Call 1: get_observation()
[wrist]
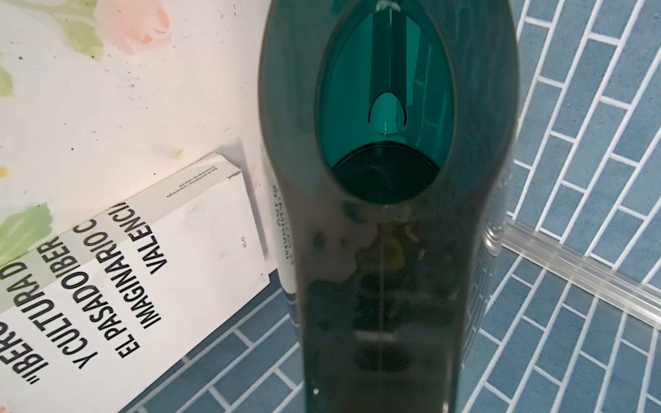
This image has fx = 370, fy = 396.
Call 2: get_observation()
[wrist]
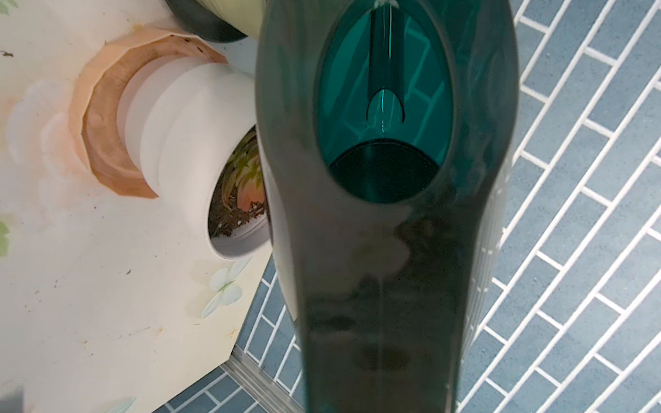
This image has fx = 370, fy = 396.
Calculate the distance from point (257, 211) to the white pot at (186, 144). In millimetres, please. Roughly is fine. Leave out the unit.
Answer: 88
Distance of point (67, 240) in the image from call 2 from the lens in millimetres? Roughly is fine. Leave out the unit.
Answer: 328
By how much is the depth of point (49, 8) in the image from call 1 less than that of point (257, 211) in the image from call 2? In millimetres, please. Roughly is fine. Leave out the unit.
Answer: 76
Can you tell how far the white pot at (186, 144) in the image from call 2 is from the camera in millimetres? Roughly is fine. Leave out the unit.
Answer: 249
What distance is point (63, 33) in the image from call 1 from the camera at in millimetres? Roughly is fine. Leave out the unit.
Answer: 255
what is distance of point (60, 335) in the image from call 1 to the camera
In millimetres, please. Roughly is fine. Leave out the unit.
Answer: 294
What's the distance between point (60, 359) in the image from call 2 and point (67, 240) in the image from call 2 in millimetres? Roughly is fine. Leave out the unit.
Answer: 140
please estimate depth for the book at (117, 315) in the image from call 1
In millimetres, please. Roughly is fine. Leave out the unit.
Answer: 324
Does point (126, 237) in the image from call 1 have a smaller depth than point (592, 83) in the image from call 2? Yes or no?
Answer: yes
